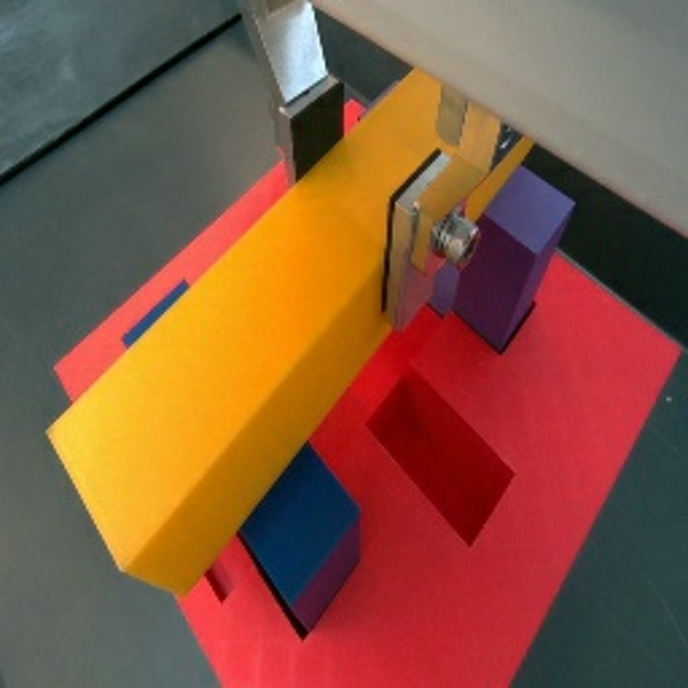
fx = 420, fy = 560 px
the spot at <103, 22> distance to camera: 392 mm.
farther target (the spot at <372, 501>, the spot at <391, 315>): The spot at <372, 501>.
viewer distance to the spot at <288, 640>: 165 mm.
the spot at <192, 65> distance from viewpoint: 422 mm.
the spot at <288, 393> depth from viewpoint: 112 mm.
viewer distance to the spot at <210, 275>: 117 mm.
